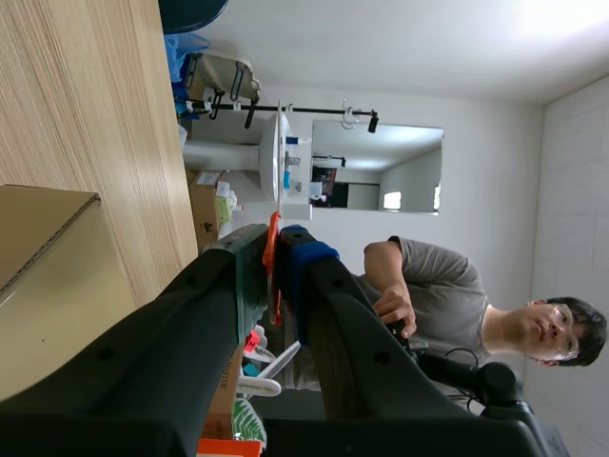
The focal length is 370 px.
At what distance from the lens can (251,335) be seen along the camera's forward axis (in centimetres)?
70.4

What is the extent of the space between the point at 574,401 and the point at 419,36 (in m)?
2.134

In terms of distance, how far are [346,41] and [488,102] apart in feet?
3.878

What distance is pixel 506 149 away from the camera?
2451 mm

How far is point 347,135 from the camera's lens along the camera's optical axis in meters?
2.578

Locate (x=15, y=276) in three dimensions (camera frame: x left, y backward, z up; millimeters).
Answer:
(86, -107, -15)

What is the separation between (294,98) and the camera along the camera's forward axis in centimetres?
247.1

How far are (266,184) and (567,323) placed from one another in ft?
5.564

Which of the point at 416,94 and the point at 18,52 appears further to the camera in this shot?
the point at 416,94

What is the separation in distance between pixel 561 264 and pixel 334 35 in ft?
6.070

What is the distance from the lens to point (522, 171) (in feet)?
8.050

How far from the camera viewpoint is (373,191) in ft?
8.739

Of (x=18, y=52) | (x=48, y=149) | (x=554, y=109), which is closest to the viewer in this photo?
(x=18, y=52)

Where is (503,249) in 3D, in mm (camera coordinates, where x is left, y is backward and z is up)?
(-1306, -2487, -158)

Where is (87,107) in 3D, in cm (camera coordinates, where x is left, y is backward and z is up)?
(18.1, -29.9, 9.7)

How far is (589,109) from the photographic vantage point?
205.5cm

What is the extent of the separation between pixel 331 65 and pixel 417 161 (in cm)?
92.8

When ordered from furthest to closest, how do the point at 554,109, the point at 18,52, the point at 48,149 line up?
the point at 554,109 → the point at 48,149 → the point at 18,52

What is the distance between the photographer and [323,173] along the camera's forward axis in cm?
264.0

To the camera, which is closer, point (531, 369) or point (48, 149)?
point (48, 149)

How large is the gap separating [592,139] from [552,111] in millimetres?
419

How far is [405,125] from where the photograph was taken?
97.16 inches

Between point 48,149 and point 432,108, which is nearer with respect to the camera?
point 48,149
